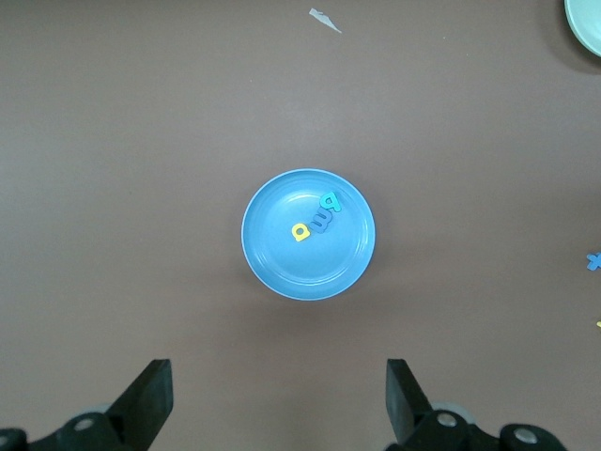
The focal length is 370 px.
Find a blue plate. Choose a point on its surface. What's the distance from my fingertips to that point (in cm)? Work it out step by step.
Where the fingertips would meet: at (280, 367), depth: about 16.4 cm
Blue plate: at (307, 223), depth: about 55.4 cm
Forward = object depth - fingertip depth = 55.4 - 16.4 = 39.0 cm
Right of the fingertips: about 1.7 cm
Down from the fingertips: about -7.2 cm
Total distance = sqrt(forward^2 + right^2 + down^2) = sqrt(39.0^2 + 1.7^2 + (-7.2)^2) = 39.7 cm
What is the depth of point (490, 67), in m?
0.53
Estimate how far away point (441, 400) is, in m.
0.59
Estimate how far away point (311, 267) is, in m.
0.56
